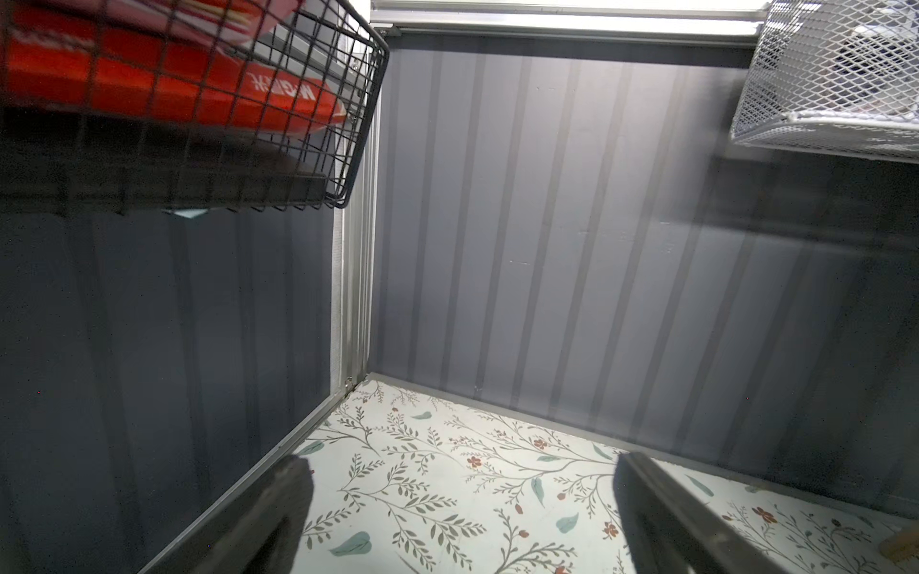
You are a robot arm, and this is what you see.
The in-plane displacement between the gripper axis and the basket at pixel (831, 88) amounts to twenty-seven centimetres right and ten centimetres up.
